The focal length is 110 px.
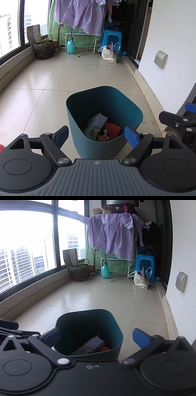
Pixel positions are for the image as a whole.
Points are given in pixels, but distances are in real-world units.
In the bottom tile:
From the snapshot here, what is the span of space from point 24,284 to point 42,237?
0.707m

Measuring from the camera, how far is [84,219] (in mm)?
1678

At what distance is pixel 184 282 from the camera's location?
0.519 m

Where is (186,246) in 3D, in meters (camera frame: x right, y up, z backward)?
(0.545, 0.329, -0.474)

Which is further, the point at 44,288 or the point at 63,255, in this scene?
the point at 63,255

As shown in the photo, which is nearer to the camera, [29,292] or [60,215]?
[29,292]

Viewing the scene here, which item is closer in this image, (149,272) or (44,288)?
(44,288)

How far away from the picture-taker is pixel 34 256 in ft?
3.939

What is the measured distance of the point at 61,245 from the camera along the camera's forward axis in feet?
5.359

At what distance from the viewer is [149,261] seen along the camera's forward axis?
1.516 meters

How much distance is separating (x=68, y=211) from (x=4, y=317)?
176.8 centimetres

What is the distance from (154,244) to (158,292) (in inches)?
39.36

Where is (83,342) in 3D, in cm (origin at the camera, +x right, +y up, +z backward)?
(-7.4, -22.8, -54.2)

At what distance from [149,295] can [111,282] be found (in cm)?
63.9

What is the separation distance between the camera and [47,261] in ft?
4.701

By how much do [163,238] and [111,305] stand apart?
127.5cm

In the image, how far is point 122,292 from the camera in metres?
1.324

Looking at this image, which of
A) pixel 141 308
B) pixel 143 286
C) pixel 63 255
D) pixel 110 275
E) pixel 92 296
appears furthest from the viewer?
pixel 110 275

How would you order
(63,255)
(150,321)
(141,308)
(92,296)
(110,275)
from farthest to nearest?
(110,275) → (63,255) → (92,296) → (141,308) → (150,321)

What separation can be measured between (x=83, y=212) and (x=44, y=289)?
1.766 m

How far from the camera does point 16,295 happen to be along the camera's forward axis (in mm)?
932

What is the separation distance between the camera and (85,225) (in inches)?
79.04

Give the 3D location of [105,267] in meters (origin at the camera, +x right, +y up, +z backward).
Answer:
(0.130, 0.496, -1.774)
